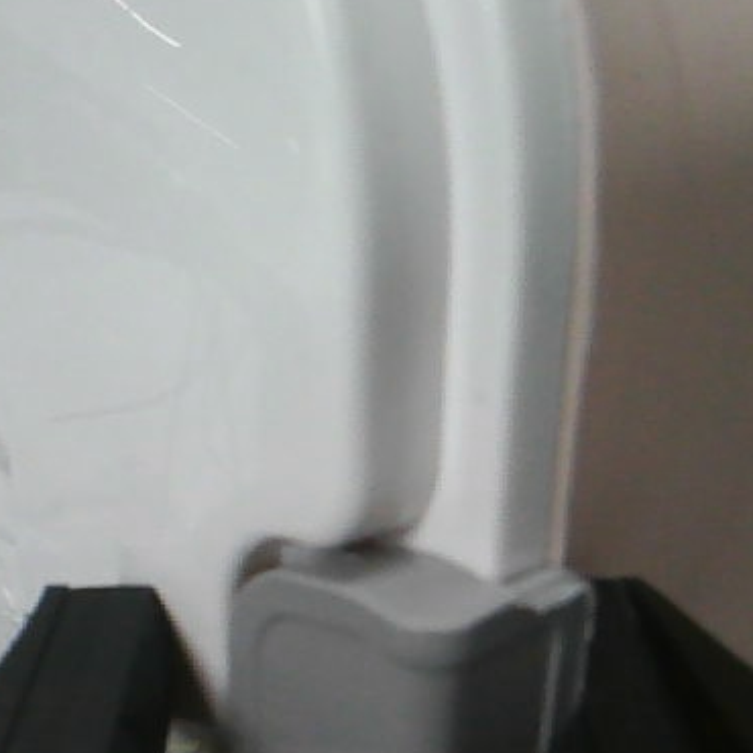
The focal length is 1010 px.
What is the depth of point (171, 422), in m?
0.109
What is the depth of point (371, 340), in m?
0.083
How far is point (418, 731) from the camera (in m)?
0.083
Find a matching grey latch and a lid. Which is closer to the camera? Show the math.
Matching grey latch: pixel (393, 715), depth ≈ 8.4 cm
Lid: pixel (127, 267), depth ≈ 10.7 cm
Compare the depths: 8.4 < 10.7
Closer: matching grey latch
